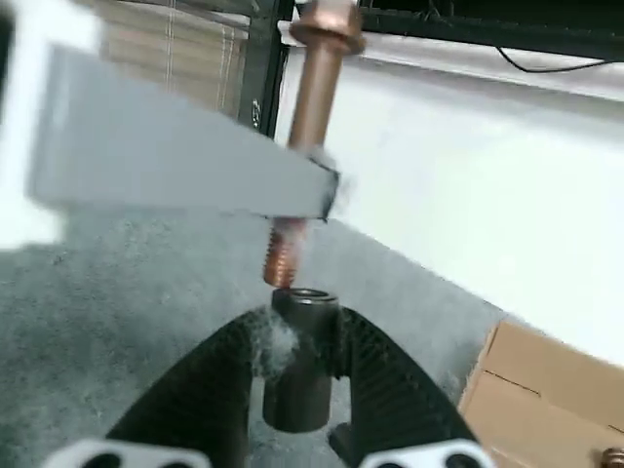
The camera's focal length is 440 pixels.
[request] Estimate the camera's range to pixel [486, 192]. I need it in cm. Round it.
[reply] 51 cm
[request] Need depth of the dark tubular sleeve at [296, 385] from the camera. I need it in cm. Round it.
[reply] 12 cm
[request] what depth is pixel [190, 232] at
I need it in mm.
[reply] 549 mm
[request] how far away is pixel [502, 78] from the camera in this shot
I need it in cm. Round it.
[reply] 46 cm
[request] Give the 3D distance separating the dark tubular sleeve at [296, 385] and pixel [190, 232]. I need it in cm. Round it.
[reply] 46 cm
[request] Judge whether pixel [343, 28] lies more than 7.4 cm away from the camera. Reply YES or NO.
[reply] YES
